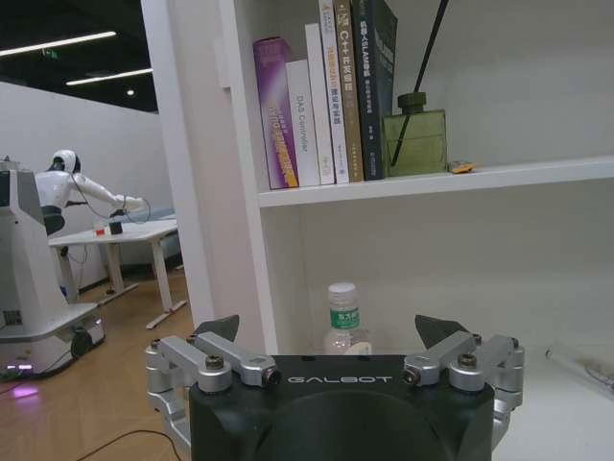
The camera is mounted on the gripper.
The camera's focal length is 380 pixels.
extra depth of the spot at pixel 74,47 over the spot at pixel 73,149: 1351 mm
the spot at pixel 271,284 depth estimate: 517 mm
less depth (the spot at pixel 450,129 vs the spot at pixel 282,90): the spot at pixel 282,90
the spot at pixel 397,212-the spot at pixel 51,311 closer to camera: the spot at pixel 397,212
Distance (the spot at pixel 271,284, the spot at pixel 397,212): 301 mm
